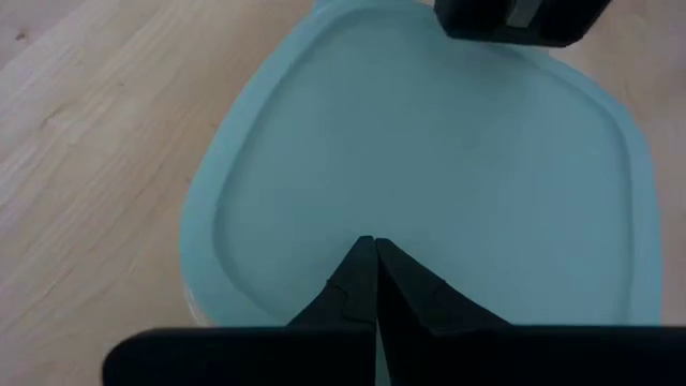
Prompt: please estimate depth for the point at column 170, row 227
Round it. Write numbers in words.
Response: eighteen centimetres

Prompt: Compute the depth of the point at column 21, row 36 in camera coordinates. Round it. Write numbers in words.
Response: twenty-one centimetres

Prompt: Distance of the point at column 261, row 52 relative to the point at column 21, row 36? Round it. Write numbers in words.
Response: fourteen centimetres

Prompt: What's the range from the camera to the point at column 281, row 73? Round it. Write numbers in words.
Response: twenty centimetres

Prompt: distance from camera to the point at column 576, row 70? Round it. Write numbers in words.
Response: twenty-five centimetres

